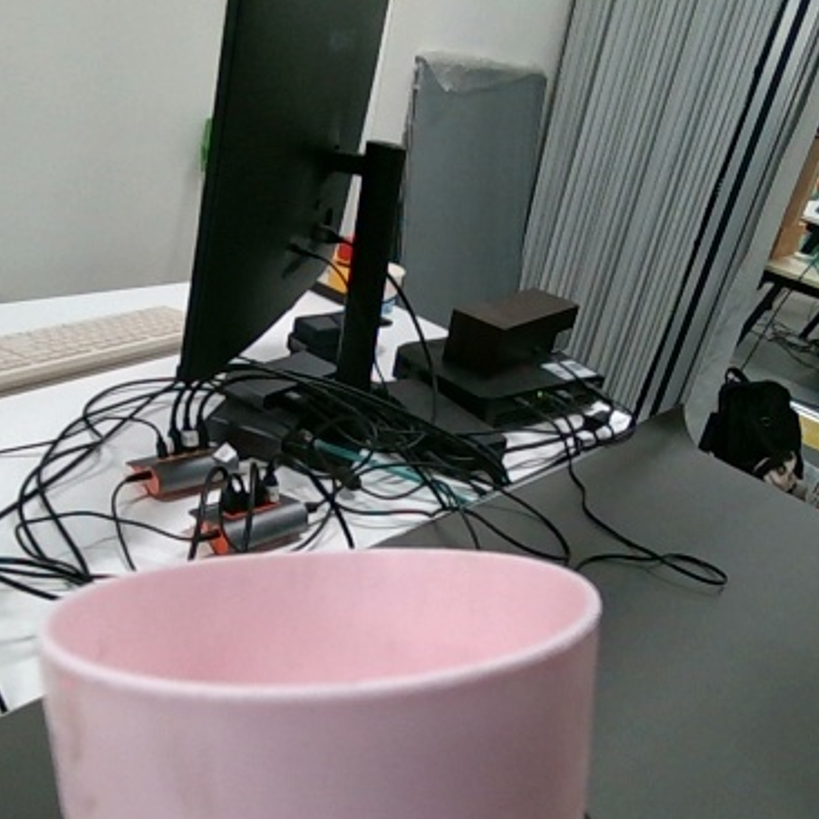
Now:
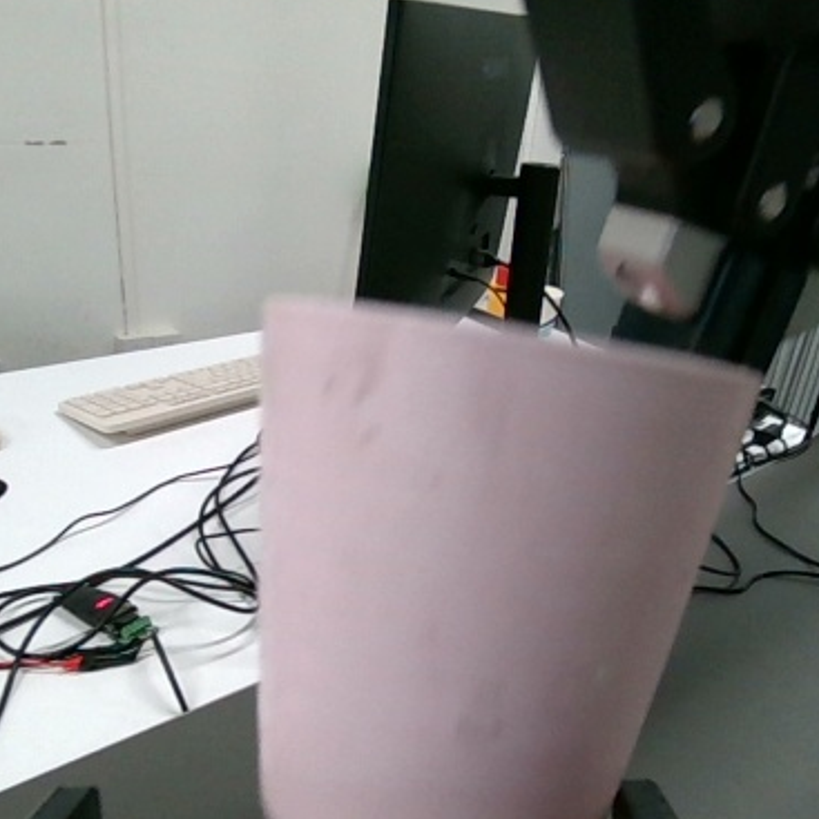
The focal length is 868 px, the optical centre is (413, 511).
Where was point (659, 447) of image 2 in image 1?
moved
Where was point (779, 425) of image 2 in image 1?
[607, 411]
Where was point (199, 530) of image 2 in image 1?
[19, 512]
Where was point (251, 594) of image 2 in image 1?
[77, 584]
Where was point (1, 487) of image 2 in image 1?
out of view
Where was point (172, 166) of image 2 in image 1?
out of view
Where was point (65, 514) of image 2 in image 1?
out of view
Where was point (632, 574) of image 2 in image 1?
moved
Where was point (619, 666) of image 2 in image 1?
moved
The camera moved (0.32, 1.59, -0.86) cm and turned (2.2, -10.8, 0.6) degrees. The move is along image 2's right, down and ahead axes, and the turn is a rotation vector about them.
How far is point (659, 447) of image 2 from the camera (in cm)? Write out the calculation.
In image 1: it moved, so can't triangulate
Depth ≈ 10.0 cm
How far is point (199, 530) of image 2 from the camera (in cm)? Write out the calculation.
In image 1: (19, 512)
Lens distortion: small
With the camera's turn undone = (19, 512) rotated by (-2.2, 10.8, -0.6) degrees = (203, 547)
Disparity in y = 547 − 530 = 17 px
Pixels from centre = 547 − 511 = 36 px
Depth = (focal length × move down − pixels from centre × move ahead) ÷ disparity = (868 × 1.59 − 36 × (-0.86)) ÷ 17 = (1380.12 − (-30.96)) ÷ 17 = 1411.08 ÷ 17 = 83.0 cm
